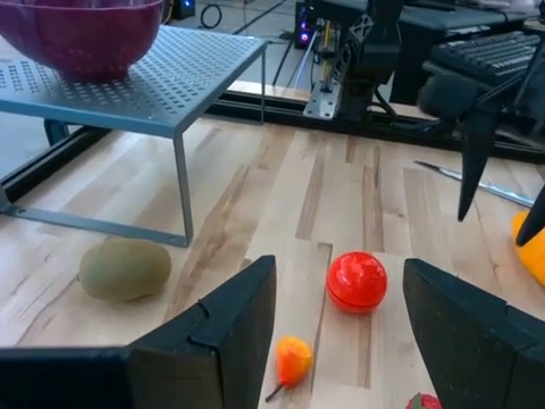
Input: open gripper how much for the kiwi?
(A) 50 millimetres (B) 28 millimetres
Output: (A)
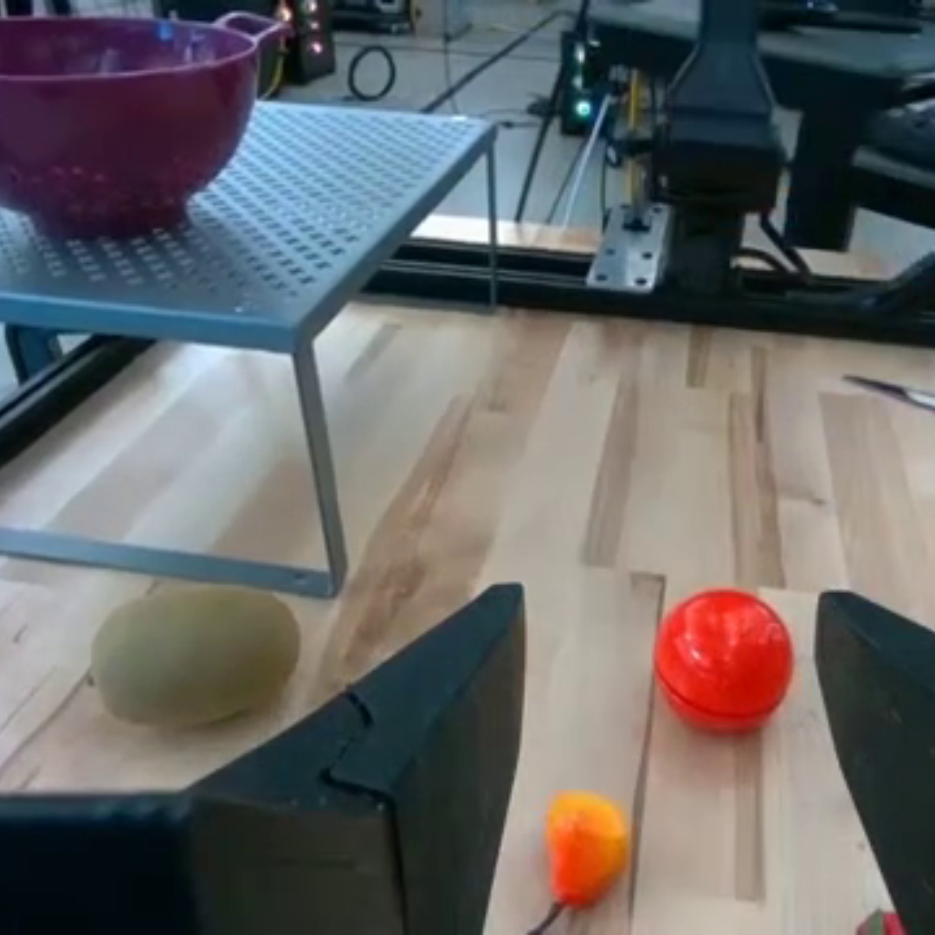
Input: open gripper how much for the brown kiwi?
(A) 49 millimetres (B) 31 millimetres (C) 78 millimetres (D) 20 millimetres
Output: (A)
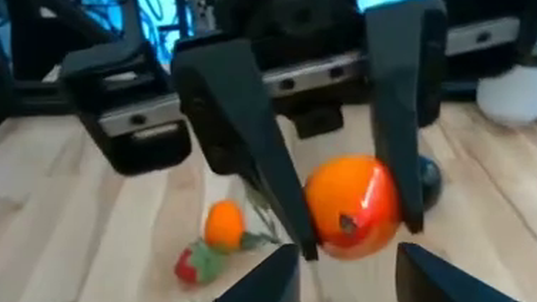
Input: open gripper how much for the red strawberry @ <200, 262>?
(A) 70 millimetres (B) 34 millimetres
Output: (B)
